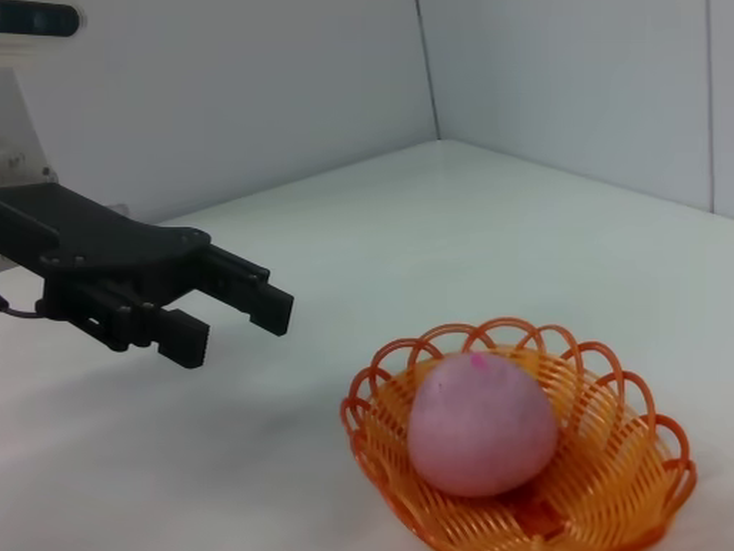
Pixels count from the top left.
shallower of the spot at pixel (x=306, y=240) and the basket at (x=616, y=487) = basket at (x=616, y=487)
depth reading for the spot at pixel (x=706, y=527) (centimeters) = 34.6
depth diff the spot at pixel (x=504, y=57) - the spot at pixel (x=106, y=239) (centimeters) = 42.3
